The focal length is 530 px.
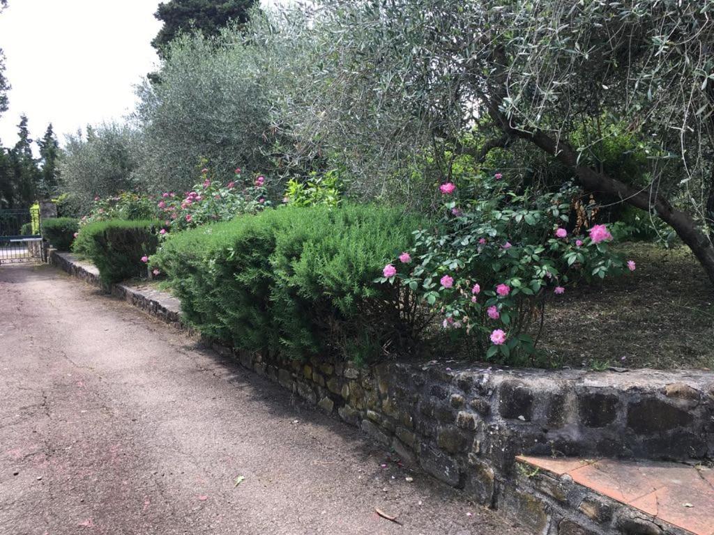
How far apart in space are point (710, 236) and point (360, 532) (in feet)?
11.1

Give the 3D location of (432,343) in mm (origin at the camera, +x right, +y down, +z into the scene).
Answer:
(514, 514, 3584)

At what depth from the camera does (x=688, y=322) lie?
3619mm

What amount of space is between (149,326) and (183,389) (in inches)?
107

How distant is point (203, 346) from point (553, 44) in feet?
15.3

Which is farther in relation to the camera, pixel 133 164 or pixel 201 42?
pixel 133 164

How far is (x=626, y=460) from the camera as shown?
2.63 meters

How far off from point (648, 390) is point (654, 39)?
1849 mm

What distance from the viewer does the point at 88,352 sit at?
581 cm

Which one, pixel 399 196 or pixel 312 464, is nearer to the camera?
pixel 312 464

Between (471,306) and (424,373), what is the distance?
0.49m

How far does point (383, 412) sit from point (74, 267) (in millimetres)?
10992

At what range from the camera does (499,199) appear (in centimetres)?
350

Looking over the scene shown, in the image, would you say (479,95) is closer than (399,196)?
Yes

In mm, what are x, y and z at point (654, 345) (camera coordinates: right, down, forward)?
(1882, 496, 3338)

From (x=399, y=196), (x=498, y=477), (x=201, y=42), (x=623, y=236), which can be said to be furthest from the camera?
(x=201, y=42)

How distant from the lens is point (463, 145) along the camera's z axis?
3.99 m

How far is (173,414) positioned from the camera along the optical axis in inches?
161

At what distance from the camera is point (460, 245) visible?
3268 millimetres

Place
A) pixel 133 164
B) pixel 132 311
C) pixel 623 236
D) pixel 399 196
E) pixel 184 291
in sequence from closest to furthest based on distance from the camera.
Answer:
pixel 623 236 → pixel 399 196 → pixel 184 291 → pixel 132 311 → pixel 133 164

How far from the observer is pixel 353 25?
12.6 feet

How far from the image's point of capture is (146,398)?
14.5 ft

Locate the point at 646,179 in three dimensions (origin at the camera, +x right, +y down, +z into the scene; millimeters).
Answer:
(2495, -760, 4543)
